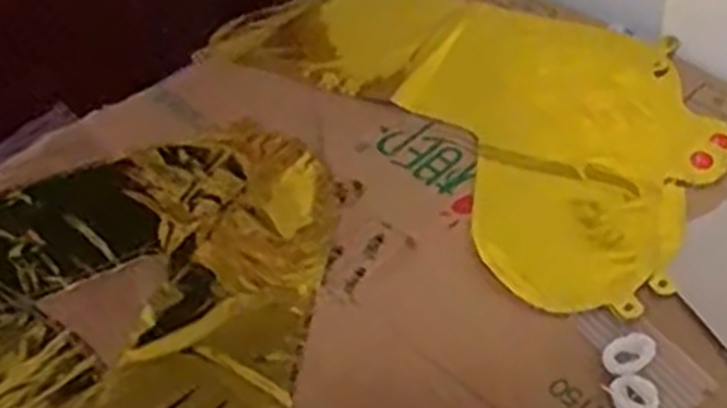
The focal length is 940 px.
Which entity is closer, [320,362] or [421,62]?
[320,362]

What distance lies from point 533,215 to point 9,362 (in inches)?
12.66

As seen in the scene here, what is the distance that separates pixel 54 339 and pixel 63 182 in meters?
0.137

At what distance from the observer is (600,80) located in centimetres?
68.1

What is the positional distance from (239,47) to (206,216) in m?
0.195

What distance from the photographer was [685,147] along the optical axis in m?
0.616

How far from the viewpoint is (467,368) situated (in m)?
0.515

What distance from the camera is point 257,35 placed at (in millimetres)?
762

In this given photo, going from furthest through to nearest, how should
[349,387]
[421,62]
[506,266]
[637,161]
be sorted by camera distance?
[421,62], [637,161], [506,266], [349,387]

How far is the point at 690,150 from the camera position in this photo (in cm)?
61.4

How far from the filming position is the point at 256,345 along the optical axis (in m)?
0.533

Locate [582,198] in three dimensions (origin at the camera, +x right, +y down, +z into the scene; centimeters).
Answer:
(14.0, -0.3, 59.2)

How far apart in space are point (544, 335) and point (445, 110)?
0.203m

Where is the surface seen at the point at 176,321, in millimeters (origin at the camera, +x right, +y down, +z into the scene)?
(-108, 68, 553)

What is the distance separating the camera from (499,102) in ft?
2.175

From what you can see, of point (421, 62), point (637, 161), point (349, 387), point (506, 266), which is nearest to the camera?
point (349, 387)

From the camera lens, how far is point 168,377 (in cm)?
52.9

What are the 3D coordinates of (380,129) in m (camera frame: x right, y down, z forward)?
(0.012, -0.052, 0.650)

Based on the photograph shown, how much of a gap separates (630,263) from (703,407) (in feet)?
0.321

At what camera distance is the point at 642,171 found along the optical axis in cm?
60.7

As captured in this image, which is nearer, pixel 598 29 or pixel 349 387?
pixel 349 387

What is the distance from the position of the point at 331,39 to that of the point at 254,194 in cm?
17.7

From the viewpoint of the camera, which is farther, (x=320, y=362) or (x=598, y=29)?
(x=598, y=29)
